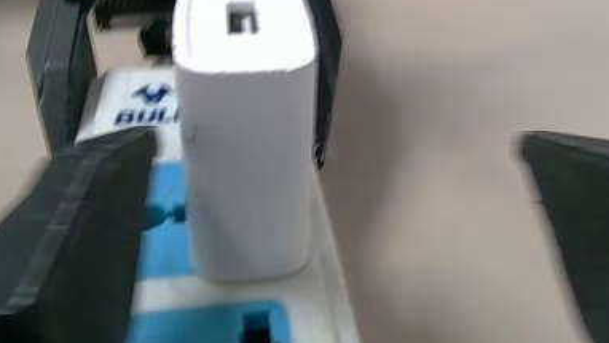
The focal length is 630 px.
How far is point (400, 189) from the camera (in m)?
0.203
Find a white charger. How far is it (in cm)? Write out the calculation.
Pixel: (244, 42)
Edges: (180, 126), (313, 126)
Apparent span = 313 - 180 = 133 px
Real span ~ 2.4 cm
Depth = focal length * real span / apparent span = 630 * 2.4 / 133 = 11.4 cm
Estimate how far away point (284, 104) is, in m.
0.113
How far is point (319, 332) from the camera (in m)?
0.117
